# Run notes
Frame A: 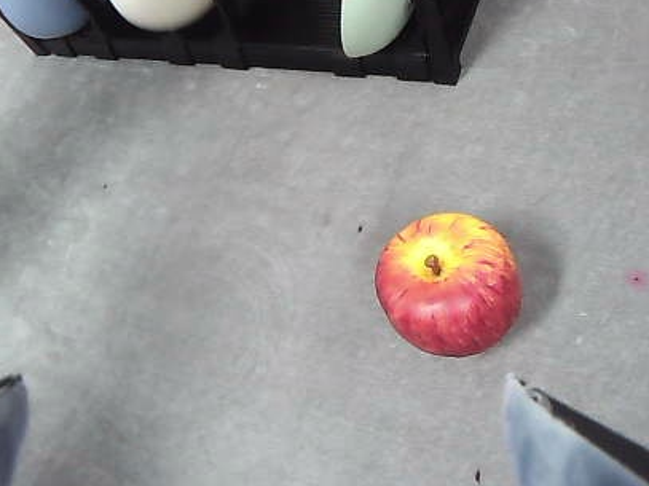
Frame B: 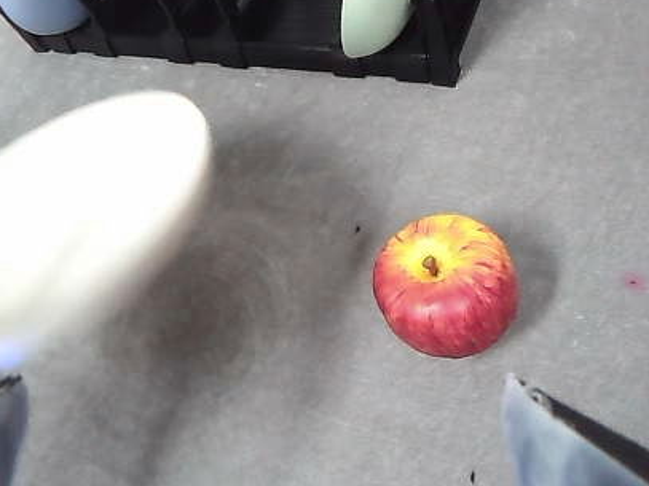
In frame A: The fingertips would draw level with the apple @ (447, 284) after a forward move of 20.6 centimetres.
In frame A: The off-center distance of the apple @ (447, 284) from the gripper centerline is 8.2 centimetres to the right.
